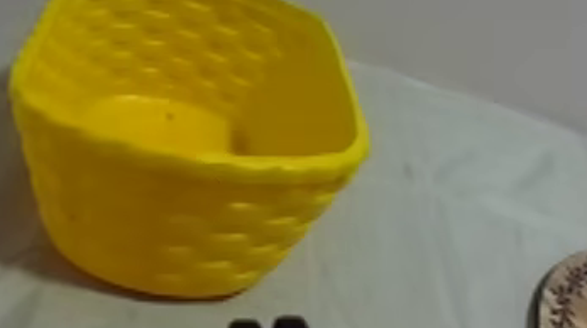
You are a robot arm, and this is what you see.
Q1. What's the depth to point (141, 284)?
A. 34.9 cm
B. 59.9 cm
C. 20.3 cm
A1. A. 34.9 cm

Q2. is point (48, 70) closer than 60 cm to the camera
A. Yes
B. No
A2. A. Yes

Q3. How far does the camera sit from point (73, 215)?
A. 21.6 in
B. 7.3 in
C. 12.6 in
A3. C. 12.6 in

